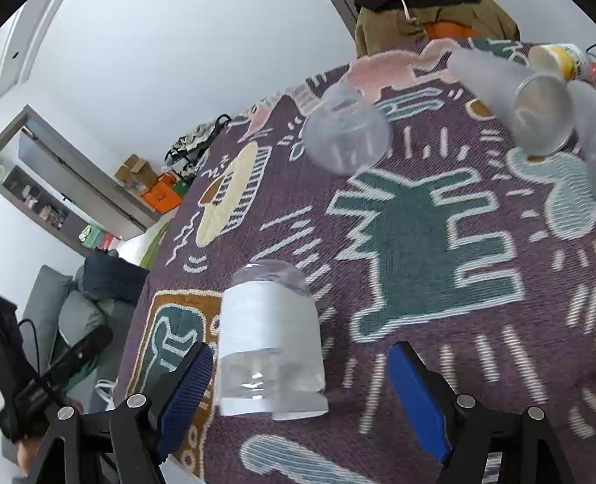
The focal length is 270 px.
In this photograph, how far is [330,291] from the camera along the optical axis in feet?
0.717

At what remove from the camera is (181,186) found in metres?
2.309

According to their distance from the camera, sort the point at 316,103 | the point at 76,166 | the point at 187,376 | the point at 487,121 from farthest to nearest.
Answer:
the point at 76,166, the point at 316,103, the point at 487,121, the point at 187,376

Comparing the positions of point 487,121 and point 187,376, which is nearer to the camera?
point 187,376

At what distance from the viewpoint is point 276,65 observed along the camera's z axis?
59.56 inches

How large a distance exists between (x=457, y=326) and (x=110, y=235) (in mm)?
4085

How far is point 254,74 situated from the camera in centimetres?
157.8

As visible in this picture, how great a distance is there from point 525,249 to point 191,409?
0.225 m

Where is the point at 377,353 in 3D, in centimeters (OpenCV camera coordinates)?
(5.5, 7.5, 16.9)

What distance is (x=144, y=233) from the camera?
2.788 metres

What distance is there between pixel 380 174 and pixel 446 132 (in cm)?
9.8

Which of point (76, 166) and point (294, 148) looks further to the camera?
point (76, 166)

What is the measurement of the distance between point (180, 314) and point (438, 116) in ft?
1.314

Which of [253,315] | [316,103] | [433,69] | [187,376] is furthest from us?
[316,103]

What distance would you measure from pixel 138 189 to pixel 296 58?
76.26 inches

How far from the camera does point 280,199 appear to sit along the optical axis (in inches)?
12.94

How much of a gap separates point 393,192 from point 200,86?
1956 mm

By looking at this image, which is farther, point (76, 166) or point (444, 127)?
point (76, 166)

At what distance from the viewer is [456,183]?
21.3 centimetres

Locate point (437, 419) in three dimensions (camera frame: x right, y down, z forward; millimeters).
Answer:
(42, 51, 61)

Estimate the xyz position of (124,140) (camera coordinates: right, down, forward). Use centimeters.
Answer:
(-161.3, -100.8, 206.4)

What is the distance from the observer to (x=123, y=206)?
2526 millimetres

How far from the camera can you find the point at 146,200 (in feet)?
8.210
